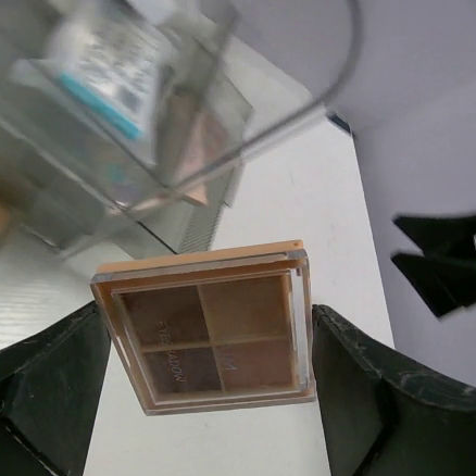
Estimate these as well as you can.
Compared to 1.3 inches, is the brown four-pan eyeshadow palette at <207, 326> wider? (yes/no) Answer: yes
